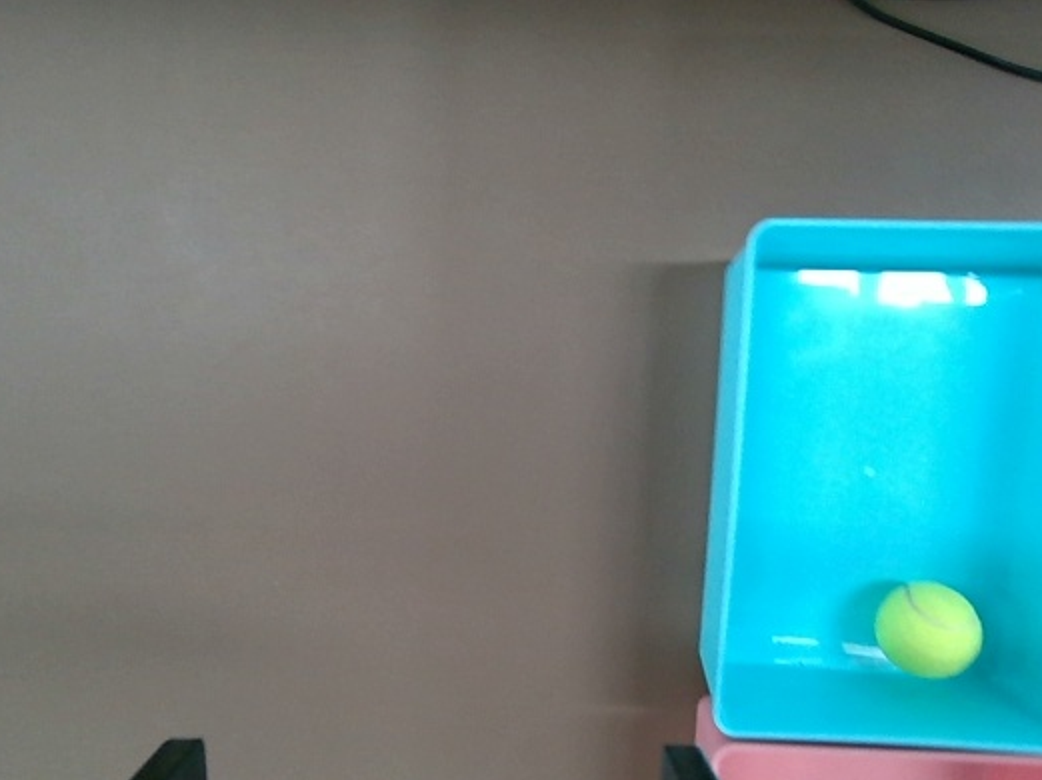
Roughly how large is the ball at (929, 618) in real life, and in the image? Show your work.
Physical span ≈ 6.9 cm
Opposite edges: (929, 581), (929, 679)
Apparent span = 679 − 581 = 98 px
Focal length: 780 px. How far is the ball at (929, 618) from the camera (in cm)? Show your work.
Depth = focal length × physical span / apparent span = 780 × 6.9 / 98 = 54.9 cm
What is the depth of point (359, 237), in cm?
55.9
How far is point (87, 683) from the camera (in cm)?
62.6
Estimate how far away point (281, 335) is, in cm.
57.3
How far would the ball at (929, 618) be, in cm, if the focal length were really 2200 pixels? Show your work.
Depth = focal length × physical span / apparent span = 2200 × 6.9 / 98 = 154.9 cm
